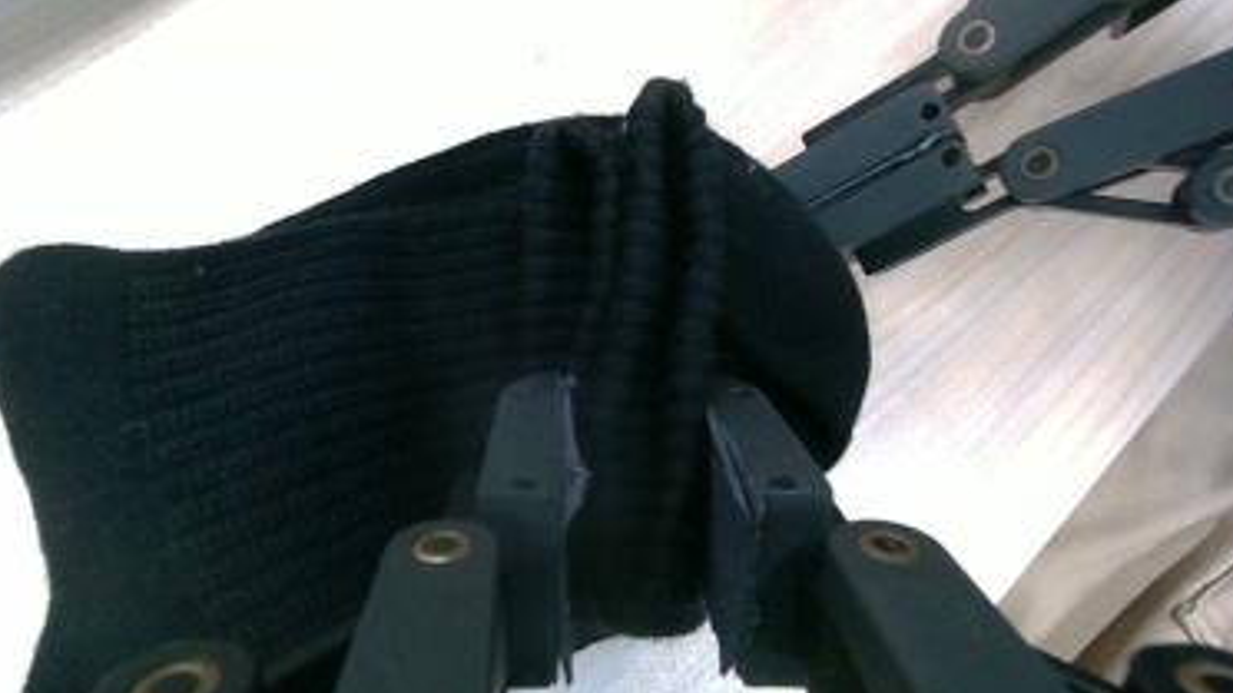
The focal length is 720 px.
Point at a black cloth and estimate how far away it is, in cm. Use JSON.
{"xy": [246, 382], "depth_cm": 8.5}
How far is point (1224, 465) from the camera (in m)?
0.255
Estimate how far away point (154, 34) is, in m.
0.119
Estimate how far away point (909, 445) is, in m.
0.154
